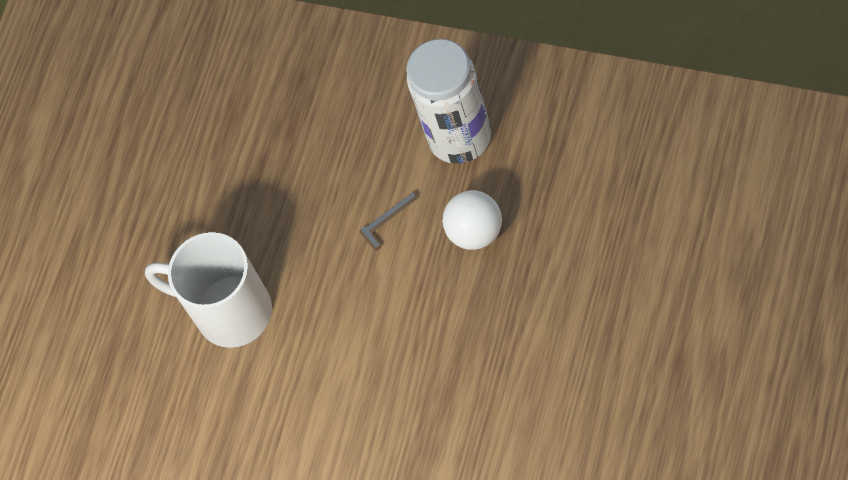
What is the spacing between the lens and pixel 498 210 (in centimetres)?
202.5

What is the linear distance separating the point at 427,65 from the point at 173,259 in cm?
29.8

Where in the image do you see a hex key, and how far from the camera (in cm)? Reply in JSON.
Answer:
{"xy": [383, 220], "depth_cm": 207.3}

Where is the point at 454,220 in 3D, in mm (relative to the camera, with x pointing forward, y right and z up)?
(2013, 29, 18)

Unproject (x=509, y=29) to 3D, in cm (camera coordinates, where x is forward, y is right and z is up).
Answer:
(298.6, 12.0, 29.6)

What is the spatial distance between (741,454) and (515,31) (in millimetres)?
1170

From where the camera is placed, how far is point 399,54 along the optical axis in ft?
7.064

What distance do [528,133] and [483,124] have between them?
0.205 feet

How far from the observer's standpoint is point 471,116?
2015mm

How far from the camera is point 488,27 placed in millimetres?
2993

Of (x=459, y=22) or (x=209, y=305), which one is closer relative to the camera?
(x=209, y=305)

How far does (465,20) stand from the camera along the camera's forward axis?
300.3 cm

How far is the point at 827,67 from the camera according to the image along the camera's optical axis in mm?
2887

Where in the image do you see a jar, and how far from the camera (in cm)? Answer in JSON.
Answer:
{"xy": [448, 101], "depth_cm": 197.3}

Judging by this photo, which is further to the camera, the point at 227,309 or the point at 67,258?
the point at 67,258

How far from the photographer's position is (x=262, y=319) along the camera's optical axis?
2.039 meters

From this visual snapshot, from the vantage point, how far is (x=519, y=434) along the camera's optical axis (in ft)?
6.471

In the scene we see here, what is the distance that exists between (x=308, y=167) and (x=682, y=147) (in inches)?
14.60

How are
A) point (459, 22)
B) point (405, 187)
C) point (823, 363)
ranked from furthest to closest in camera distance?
point (459, 22)
point (405, 187)
point (823, 363)
